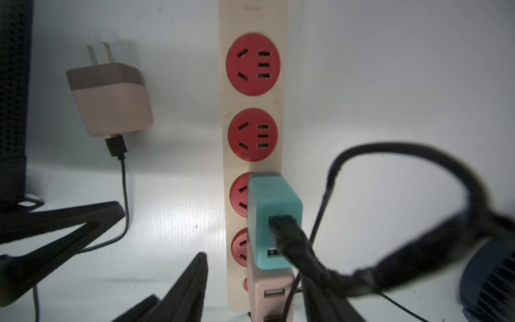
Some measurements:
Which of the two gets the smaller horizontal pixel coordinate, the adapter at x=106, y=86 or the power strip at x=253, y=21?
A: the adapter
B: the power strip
A
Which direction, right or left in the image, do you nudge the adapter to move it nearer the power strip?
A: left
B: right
B
